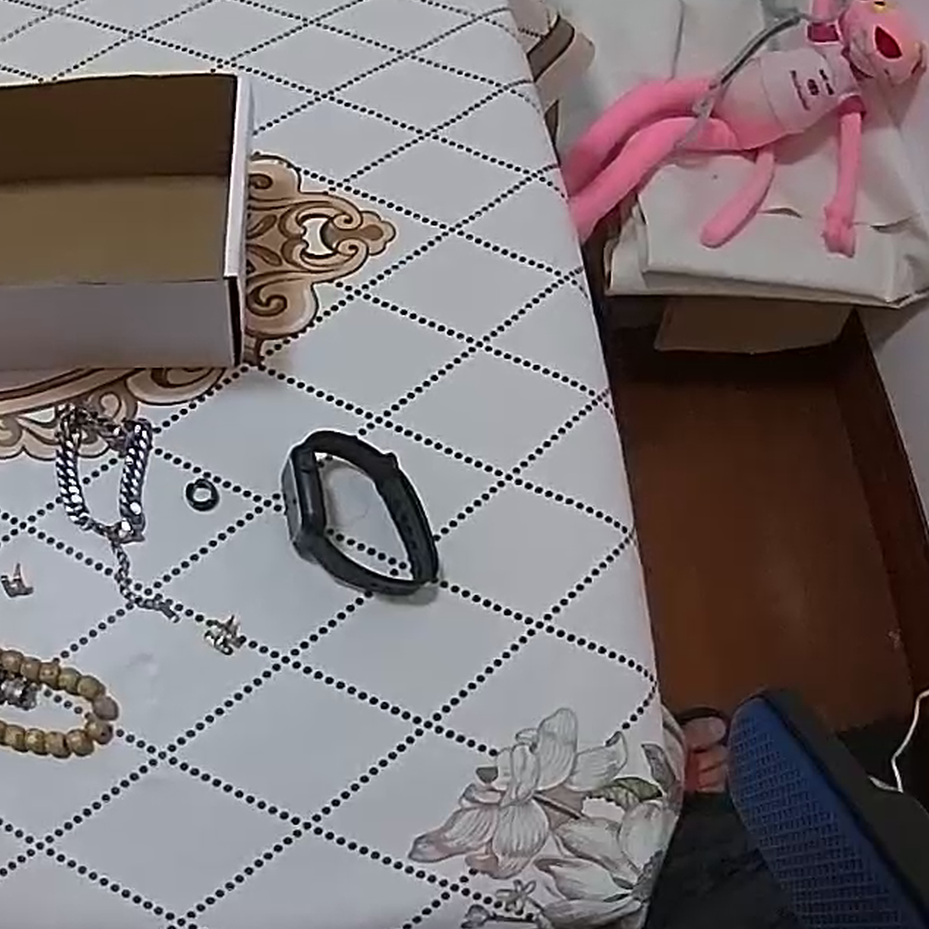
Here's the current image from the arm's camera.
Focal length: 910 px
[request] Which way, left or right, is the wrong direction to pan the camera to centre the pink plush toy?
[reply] left
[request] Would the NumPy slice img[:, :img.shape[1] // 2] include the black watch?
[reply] yes
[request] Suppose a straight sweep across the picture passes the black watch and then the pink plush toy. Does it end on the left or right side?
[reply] right
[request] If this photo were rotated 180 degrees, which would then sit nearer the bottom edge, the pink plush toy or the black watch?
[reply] the pink plush toy
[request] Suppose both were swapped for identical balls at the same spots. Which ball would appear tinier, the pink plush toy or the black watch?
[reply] the pink plush toy
